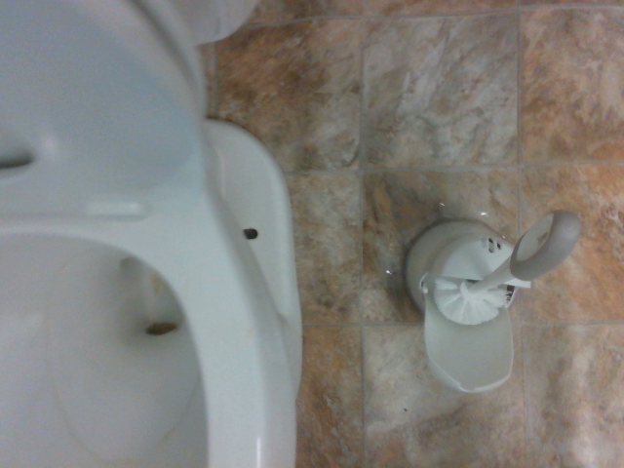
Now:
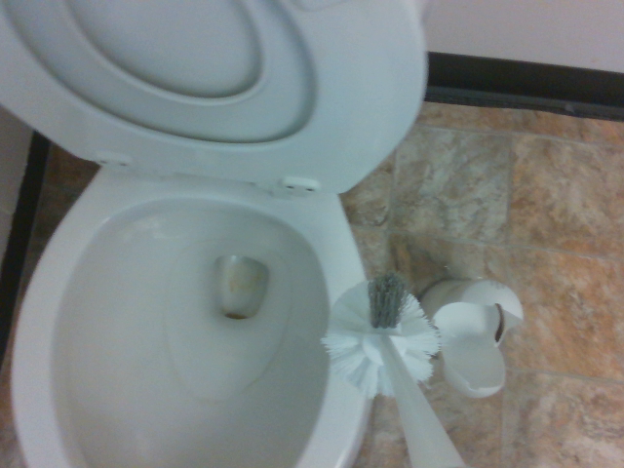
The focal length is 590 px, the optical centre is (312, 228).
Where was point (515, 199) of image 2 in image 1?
[527, 100]
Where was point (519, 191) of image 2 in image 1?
[532, 89]
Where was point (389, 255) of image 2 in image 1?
[366, 201]
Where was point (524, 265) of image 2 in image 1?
[544, 190]
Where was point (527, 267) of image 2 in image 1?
[549, 192]
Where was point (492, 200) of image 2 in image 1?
[497, 107]
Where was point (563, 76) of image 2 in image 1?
out of view
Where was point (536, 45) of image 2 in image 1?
out of view
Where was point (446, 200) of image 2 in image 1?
[433, 117]
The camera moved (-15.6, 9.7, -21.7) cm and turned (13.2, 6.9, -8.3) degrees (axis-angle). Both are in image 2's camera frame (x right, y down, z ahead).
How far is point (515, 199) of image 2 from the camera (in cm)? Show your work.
Match in image 1: (527, 100)
Lens distortion: small
Without the rotation = (527, 100) rotated by (-13.2, -6.9, 8.3) degrees = (452, 265)
Parallax in y = 265 - 199 = 66 px
Pixels from centre = 265 - 228 = 37 px
Depth = (focal length · move down - pixels from centre · move ahead) / parallax = (590 · 9.7 - 37 · (-21.7)) / 66 = (5723 - (-802.9)) / 66 = 6525.9 / 66 = 98.9 cm
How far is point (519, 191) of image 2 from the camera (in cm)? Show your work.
Match in image 1: (532, 89)
Lens distortion: small
Without the rotation = (532, 89) rotated by (-13.2, -6.9, 8.3) degrees = (458, 256)
Parallax in y = 256 - 191 = 65 px
Pixels from centre = 256 - 228 = 28 px
Depth = (focal length · move down - pixels from centre · move ahead) / parallax = (590 · 9.7 - 28 · (-21.7)) / 65 = (5723 - (-607.6)) / 65 = 6330.6 / 65 = 97.4 cm
